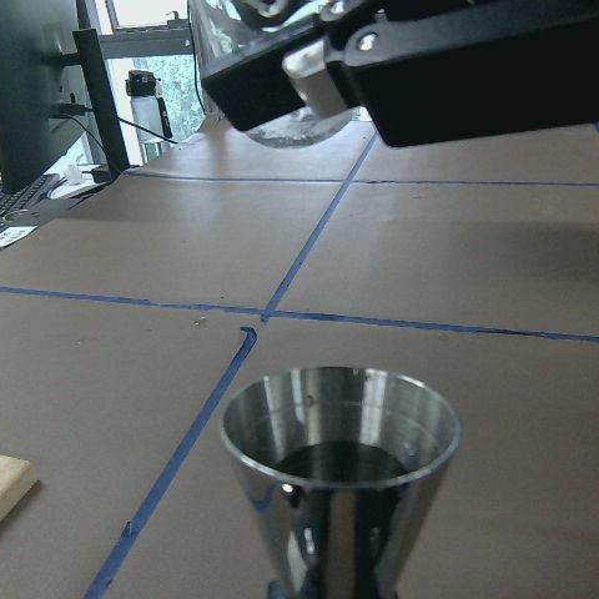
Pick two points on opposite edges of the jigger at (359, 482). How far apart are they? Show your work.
Actual size ~ 5.6 cm
Edges: (240, 482), (439, 482)
Size in the image = 439 - 240 = 199 px
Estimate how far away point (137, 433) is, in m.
0.432
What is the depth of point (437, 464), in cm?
15.7
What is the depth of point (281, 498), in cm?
15.4
